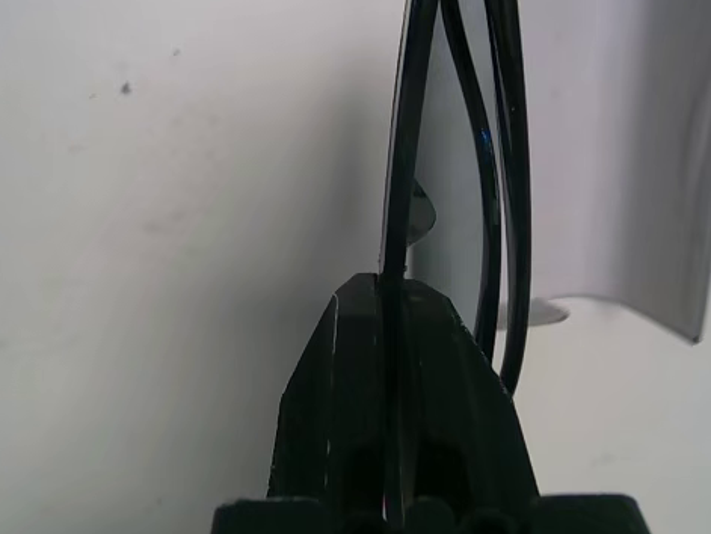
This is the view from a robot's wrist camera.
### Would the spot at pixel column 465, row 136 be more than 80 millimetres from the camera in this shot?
Yes

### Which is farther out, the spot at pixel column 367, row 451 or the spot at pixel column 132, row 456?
spot at pixel column 132, row 456

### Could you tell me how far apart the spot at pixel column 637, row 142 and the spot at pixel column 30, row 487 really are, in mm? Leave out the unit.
245

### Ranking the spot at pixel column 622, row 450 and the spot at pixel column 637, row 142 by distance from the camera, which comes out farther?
spot at pixel column 622, row 450

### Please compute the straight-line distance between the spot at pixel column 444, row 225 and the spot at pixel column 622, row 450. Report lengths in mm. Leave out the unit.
160

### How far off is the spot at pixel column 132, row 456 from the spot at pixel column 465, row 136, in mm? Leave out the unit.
157

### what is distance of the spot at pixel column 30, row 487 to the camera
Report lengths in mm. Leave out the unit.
194

